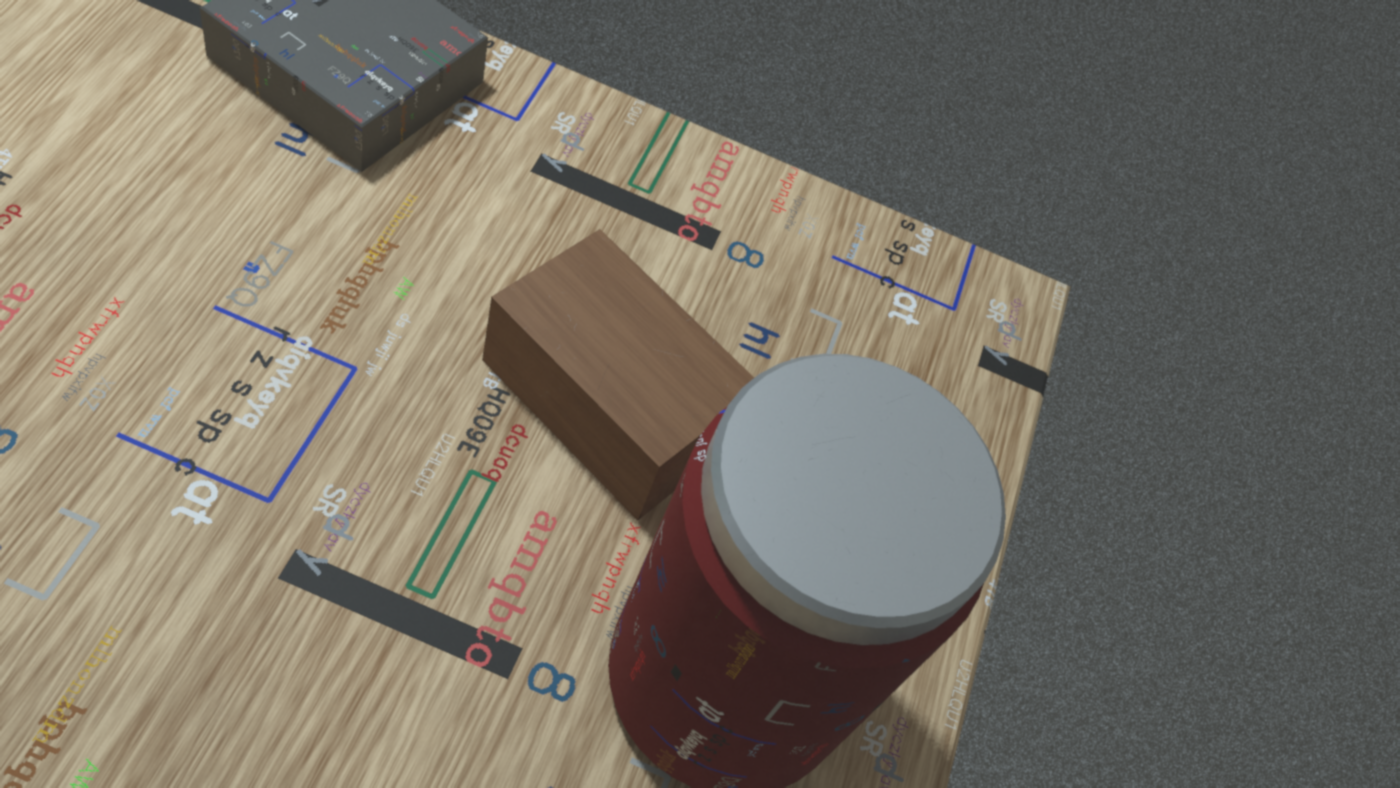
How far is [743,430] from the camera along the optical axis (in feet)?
1.057

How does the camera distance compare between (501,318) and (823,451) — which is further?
(501,318)

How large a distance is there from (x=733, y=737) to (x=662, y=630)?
0.039m

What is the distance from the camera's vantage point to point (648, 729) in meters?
0.402

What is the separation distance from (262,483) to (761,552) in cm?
21.3

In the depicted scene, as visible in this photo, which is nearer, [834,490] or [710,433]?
[834,490]

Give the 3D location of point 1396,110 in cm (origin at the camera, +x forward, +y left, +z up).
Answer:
(214.3, -114.9, 46.8)

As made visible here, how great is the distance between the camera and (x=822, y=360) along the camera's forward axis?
1.112ft

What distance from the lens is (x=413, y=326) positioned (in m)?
0.488

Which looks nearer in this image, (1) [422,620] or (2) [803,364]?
(2) [803,364]

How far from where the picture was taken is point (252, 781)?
0.392 metres

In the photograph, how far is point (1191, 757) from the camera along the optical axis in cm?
143.7

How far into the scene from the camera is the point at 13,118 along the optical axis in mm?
498

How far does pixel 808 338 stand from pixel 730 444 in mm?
213

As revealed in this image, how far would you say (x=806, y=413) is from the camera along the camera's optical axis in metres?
0.329

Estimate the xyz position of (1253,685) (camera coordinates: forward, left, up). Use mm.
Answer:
(1503, -640, -337)

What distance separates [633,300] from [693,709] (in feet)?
0.519
